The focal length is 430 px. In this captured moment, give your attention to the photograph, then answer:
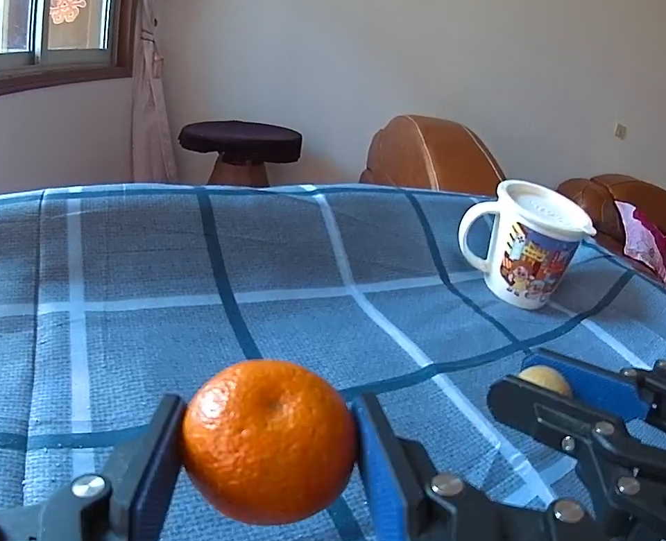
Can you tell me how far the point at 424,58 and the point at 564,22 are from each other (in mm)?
992

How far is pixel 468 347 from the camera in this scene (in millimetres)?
301

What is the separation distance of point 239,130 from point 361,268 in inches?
71.83

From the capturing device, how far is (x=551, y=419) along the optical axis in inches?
4.79

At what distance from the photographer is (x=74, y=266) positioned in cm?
25.8

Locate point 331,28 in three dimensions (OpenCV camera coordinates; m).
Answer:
(0.036, -1.343, 2.083)

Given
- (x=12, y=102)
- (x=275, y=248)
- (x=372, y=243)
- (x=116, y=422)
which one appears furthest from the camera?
(x=12, y=102)

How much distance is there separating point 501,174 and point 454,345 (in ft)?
3.744

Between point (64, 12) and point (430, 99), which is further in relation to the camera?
point (430, 99)

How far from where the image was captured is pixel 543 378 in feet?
0.476

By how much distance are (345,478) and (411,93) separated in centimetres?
241.9

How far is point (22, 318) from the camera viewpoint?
0.217 meters

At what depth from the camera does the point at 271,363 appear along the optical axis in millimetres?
112

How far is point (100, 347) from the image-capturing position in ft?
0.715

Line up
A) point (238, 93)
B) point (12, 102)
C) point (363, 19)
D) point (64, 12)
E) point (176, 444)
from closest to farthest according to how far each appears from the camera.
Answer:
1. point (176, 444)
2. point (12, 102)
3. point (64, 12)
4. point (363, 19)
5. point (238, 93)

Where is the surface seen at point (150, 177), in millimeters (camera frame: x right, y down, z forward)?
(-1008, -535, 2185)

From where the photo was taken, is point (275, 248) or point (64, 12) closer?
point (275, 248)

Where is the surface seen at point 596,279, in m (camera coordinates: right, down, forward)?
(0.287, 0.005, 0.395)

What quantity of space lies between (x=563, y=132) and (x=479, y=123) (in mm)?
590

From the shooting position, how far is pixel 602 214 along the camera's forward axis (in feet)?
6.804

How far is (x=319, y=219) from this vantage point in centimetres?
36.1

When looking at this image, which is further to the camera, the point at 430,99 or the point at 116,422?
the point at 430,99

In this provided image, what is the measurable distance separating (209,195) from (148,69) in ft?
6.846
